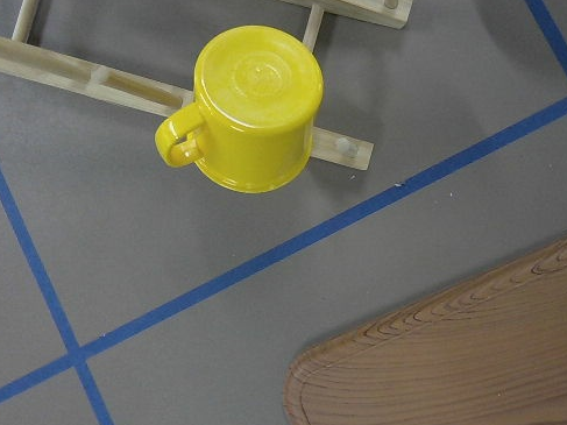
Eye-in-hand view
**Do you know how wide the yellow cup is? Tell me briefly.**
It's about 0.063 m across.

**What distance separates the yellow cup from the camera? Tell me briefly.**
Its depth is about 0.264 m.

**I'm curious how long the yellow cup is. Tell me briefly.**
Maybe 0.094 m.

